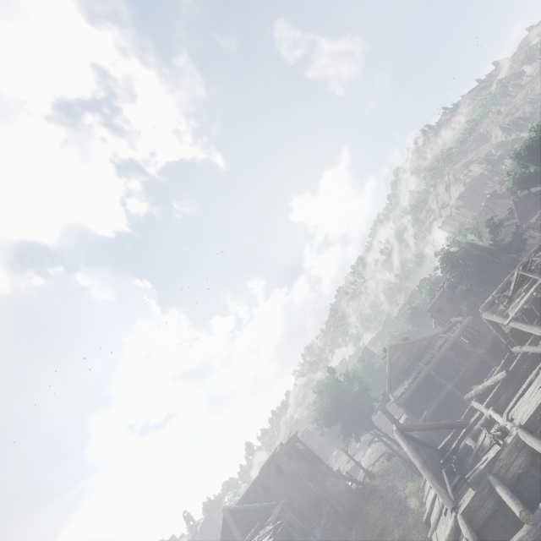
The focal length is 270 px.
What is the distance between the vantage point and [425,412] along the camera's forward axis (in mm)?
26078

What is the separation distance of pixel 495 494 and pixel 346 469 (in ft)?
216

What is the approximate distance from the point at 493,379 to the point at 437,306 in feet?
72.4

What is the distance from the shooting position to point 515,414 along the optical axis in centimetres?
1291

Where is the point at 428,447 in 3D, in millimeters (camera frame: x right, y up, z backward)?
(10941, -12224, -18672)

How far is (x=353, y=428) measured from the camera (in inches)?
1474

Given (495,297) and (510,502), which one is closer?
(510,502)

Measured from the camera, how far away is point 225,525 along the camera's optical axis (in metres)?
24.5

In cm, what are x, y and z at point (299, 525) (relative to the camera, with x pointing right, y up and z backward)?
(247, -2161, -2294)

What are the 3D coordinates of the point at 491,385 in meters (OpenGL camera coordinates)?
(14.40, -7.52, -17.62)

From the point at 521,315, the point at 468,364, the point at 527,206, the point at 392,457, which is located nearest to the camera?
the point at 521,315

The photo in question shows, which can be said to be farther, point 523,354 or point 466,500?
point 523,354

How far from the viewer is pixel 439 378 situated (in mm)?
26531

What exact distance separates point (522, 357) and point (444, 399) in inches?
528

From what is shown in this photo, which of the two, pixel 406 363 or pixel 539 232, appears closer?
pixel 406 363

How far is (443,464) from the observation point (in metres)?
16.9

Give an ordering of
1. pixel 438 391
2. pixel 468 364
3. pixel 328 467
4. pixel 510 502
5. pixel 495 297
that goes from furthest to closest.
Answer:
pixel 328 467 > pixel 438 391 > pixel 468 364 > pixel 495 297 > pixel 510 502

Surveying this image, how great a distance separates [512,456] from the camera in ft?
37.0

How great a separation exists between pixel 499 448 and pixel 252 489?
85.7 ft

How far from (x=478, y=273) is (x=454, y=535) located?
28825 millimetres

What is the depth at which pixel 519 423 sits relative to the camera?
11.7 metres

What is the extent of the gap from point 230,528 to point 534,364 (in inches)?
1085

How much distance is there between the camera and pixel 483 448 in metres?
13.4
